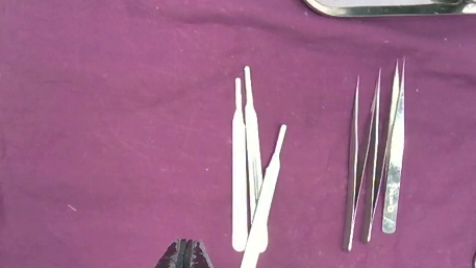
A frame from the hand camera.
(1) what sideways move puts the gripper in line with the purple cloth at column 128, row 27?
a. left by 0.05 metres
b. right by 0.05 metres
Solution: a
(2) How far is the purple cloth at column 128, row 27 from where the picture was taken?
a. 0.28 metres
b. 0.40 metres
Solution: a
